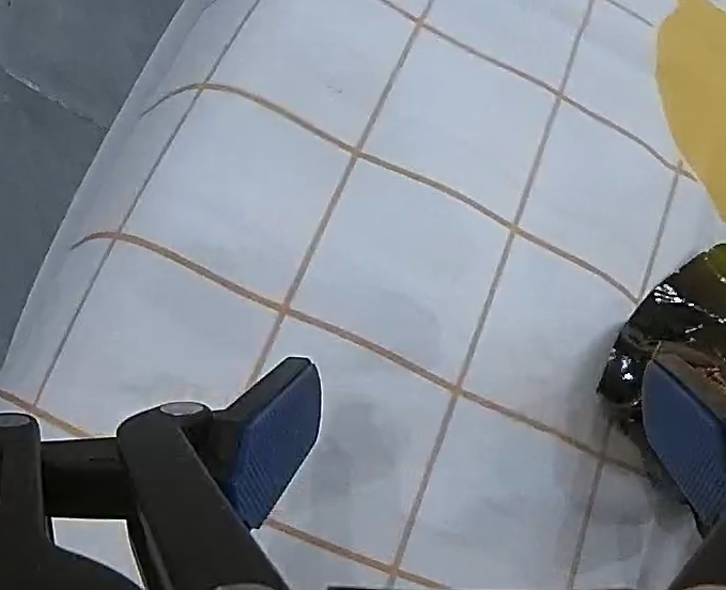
Depth estimate for the table at pixel (476, 66), please. I need it in centimeters. No need to be exact.
23 centimetres from the camera.

I want to know how far the spot at (335, 205) is from the camera. I need it in centimeters. No need to be exact.
21 centimetres from the camera.

How much distance separates the camera from the spot at (542, 335), in centimeters? No need to be exact.
It's 22 centimetres away.

What distance is the spot at (381, 406) from the camera at, in centimeters? No need to be exact.
It's 20 centimetres away.

How much distance separates the camera from the spot at (569, 367), in centimeters? No need to be exact.
Depth: 22 centimetres.

How far does the camera sit from the spot at (547, 308), in centimeters? No need to be exact.
Estimated at 22 centimetres.

